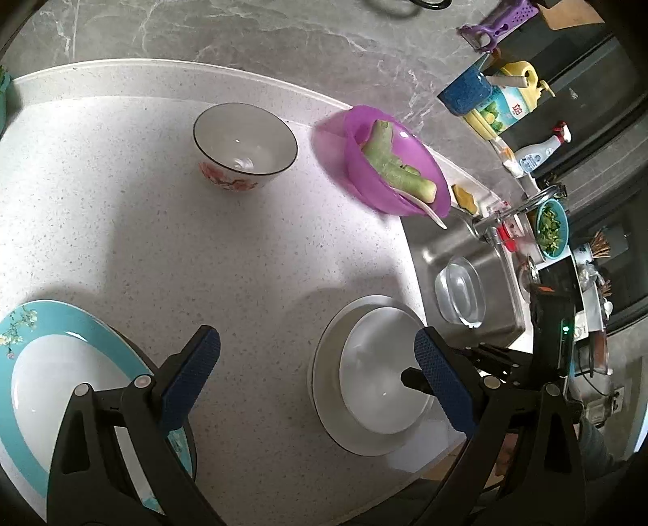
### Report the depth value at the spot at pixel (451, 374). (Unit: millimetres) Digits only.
69

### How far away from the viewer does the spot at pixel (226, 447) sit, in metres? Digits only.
0.152

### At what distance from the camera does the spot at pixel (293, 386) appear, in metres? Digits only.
0.204

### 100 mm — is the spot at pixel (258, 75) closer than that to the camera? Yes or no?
No

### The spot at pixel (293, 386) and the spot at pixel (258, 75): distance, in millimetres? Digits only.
355

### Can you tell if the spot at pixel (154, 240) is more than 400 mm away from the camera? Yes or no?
No

